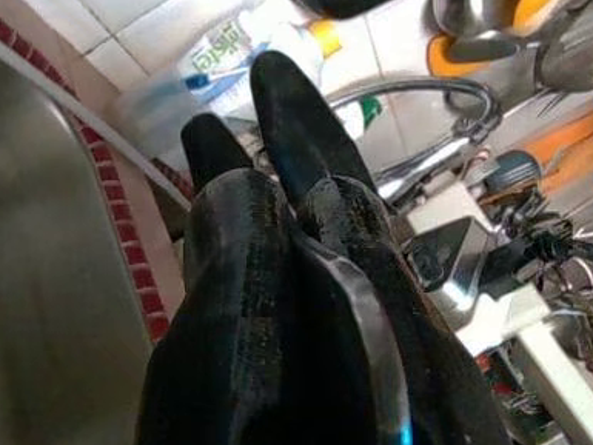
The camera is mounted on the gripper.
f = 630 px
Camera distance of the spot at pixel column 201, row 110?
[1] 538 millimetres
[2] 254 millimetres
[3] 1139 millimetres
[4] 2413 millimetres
[1]
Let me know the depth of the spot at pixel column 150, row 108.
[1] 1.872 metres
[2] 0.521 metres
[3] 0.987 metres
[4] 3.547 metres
[2]
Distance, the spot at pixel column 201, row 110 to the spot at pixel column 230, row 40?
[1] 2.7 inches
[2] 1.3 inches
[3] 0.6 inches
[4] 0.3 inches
[1]
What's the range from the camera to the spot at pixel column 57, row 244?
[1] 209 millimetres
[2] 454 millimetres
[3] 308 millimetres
[2]
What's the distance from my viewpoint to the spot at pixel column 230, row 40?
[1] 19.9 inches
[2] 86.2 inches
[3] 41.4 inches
[1]
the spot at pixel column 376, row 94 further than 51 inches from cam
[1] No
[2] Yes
[1]
